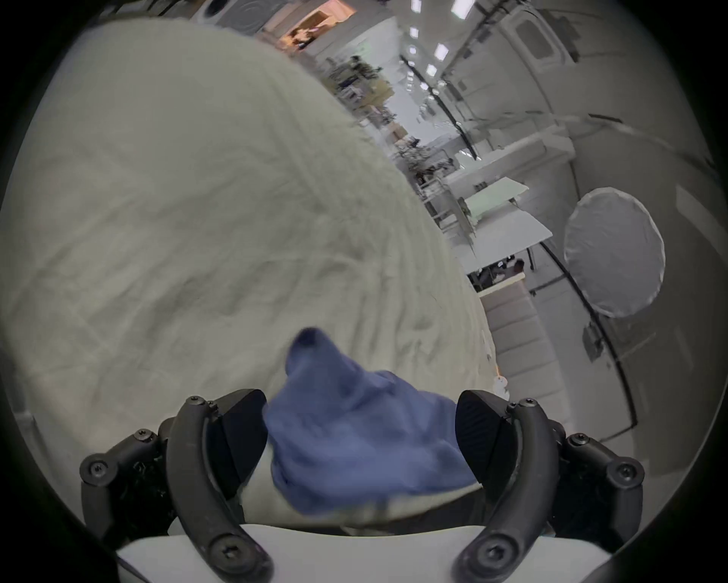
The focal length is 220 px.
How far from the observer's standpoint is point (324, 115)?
0.41 meters

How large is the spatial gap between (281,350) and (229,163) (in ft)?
0.52

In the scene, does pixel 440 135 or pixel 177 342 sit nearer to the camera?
pixel 177 342

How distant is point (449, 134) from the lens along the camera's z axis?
5938mm

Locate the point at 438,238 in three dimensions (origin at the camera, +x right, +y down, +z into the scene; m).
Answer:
(0.322, -0.231, 0.881)

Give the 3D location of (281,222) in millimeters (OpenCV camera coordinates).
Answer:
(-70, -59, 168)

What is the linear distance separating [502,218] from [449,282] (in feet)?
12.36

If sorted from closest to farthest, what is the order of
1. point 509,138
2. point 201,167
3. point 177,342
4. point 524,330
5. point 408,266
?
point 177,342 < point 201,167 < point 408,266 < point 524,330 < point 509,138

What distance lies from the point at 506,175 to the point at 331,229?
686.7 centimetres

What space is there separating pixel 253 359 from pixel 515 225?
3.95 meters

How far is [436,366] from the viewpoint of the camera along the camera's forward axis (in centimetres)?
31.6

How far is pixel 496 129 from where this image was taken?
5.06m

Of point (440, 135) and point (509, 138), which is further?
point (440, 135)

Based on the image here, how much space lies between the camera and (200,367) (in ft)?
0.26

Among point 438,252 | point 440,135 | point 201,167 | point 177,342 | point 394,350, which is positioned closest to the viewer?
point 177,342

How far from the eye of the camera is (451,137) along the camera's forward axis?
5.98 meters

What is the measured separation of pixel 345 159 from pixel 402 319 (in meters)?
0.32

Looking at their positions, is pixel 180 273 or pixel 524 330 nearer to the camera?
pixel 180 273

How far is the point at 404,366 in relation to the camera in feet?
0.78

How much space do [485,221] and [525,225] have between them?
3.335 feet

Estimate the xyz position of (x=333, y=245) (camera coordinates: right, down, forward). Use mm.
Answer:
(-32, -49, 219)

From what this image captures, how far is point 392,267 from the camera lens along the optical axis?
1.060ft

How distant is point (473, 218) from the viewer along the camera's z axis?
351.8cm
